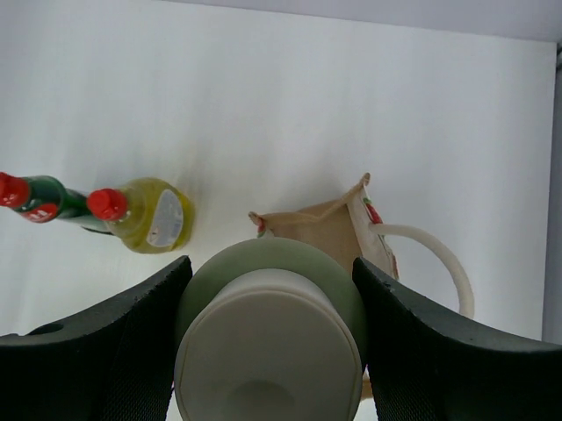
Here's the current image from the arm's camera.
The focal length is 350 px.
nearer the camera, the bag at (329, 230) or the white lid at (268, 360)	the white lid
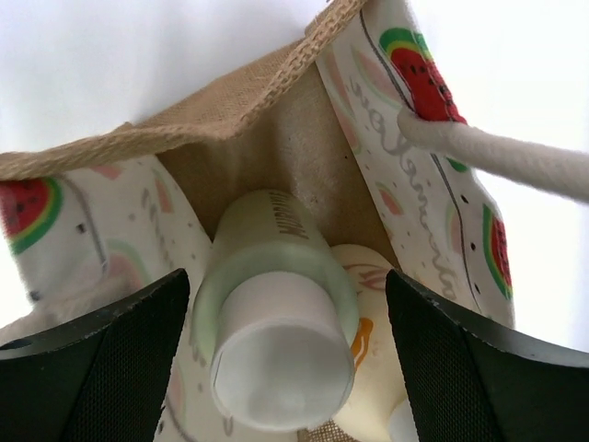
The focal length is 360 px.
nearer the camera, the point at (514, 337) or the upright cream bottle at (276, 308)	the point at (514, 337)
